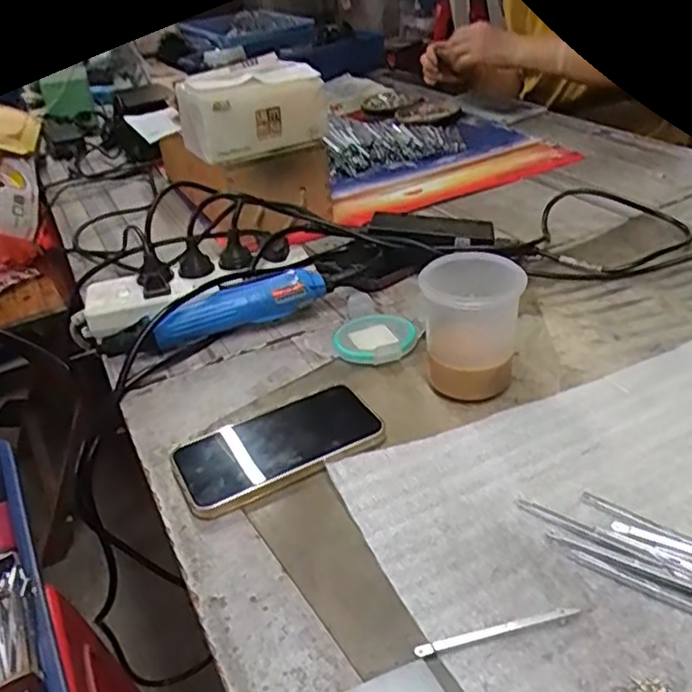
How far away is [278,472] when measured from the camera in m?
0.455

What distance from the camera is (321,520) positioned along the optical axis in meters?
0.421

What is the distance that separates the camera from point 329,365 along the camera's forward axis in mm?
559

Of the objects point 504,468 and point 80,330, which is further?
point 80,330

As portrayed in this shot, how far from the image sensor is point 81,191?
2.865 ft

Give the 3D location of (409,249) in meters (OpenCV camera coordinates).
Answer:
(0.063, -0.095, 0.651)

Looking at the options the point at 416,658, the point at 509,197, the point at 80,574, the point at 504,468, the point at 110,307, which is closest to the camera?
the point at 416,658

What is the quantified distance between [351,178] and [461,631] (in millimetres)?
666

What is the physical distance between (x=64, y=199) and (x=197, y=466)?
537mm

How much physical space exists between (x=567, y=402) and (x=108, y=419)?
0.363m

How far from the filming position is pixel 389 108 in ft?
3.539

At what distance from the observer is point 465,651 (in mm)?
342

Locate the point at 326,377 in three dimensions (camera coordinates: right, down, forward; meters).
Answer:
(-0.016, 0.026, 0.546)

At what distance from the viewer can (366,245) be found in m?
0.644

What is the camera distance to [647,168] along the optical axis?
819 mm

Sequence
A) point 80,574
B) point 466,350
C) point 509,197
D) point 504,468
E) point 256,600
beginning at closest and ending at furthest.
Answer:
point 256,600 < point 504,468 < point 466,350 < point 509,197 < point 80,574

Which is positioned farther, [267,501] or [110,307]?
[110,307]

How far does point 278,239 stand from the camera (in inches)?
25.52

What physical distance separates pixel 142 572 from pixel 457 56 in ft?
3.250

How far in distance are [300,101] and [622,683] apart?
0.598m

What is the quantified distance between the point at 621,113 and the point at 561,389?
796mm

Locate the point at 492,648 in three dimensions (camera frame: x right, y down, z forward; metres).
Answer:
(0.076, 0.157, 0.343)

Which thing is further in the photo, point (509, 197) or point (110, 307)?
point (509, 197)
